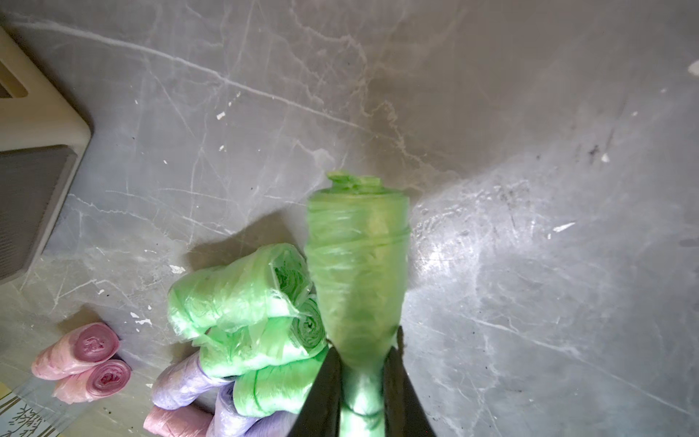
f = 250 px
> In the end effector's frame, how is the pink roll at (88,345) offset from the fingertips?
left by 28.0 cm / down by 13.4 cm / forward by 10.9 cm
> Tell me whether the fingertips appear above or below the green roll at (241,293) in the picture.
below
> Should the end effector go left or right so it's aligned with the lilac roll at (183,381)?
left
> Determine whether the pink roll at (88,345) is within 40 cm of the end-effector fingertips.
yep
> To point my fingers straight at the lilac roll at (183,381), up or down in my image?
down
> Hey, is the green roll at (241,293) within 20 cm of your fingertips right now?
yep
